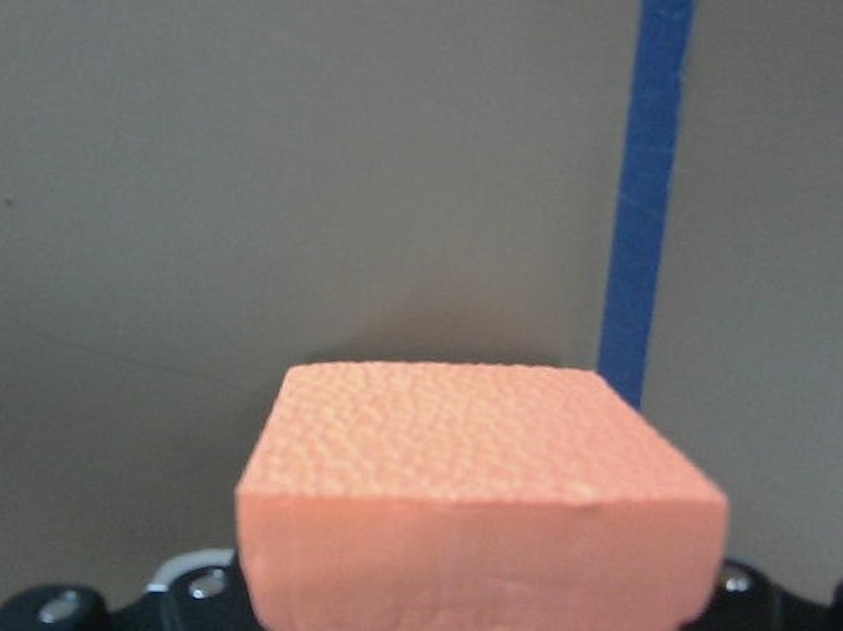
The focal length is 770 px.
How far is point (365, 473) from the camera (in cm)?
10.0
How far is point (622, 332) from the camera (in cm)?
15.4
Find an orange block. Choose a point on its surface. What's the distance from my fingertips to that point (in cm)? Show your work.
Where the fingertips would meet: pixel (443, 510), depth ≈ 15.9 cm
Orange block: pixel (478, 543), depth ≈ 9.4 cm
Forward = object depth − fingertip depth = 9.4 − 15.9 = -6.5 cm
Right of the fingertips ≈ 0.0 cm
Down from the fingertips ≈ -1.2 cm
Distance = √(forward² + right² + down²) = √((-6.5)² + 0.0² + (-1.2)²) = 6.6 cm
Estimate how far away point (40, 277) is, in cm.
15.0
